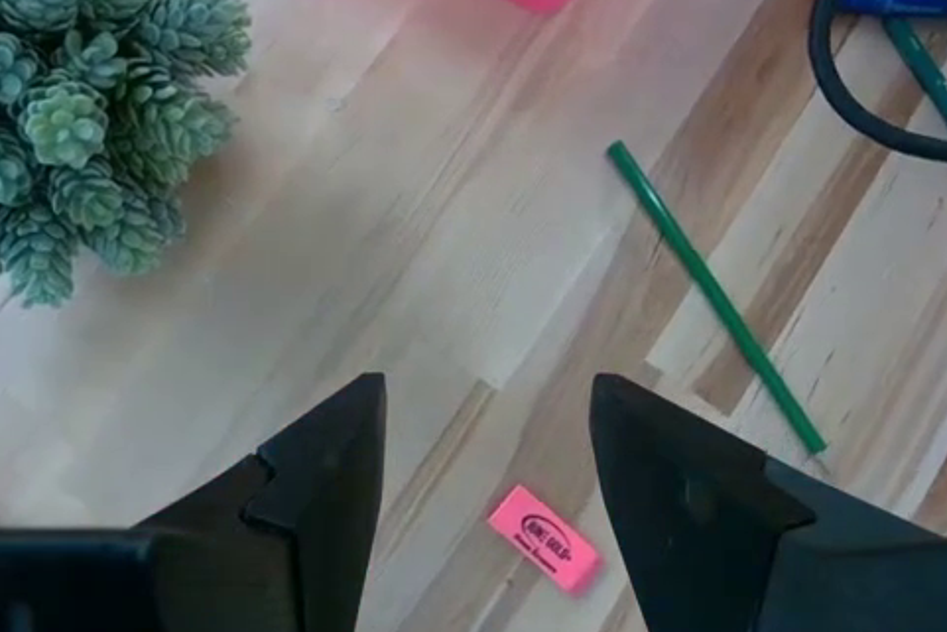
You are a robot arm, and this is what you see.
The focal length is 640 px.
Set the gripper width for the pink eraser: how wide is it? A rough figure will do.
2cm
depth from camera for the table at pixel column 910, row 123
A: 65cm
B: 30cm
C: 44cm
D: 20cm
B
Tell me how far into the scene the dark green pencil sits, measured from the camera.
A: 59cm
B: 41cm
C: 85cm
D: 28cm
D
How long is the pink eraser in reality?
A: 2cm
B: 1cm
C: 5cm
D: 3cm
C
